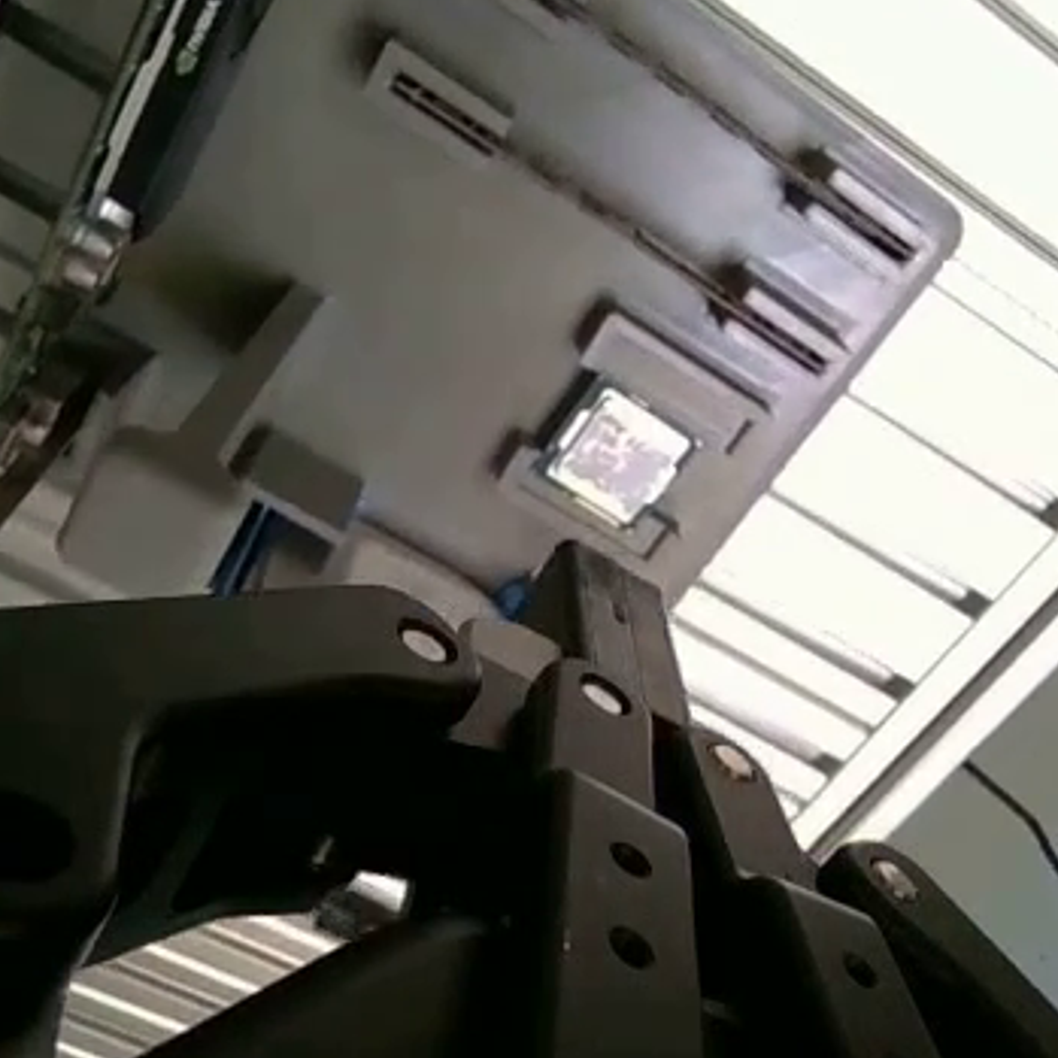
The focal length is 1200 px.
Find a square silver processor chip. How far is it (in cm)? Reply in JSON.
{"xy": [619, 453], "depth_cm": 35.2}
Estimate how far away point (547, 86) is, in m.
0.311
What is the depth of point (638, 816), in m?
0.099
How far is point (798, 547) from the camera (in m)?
0.391
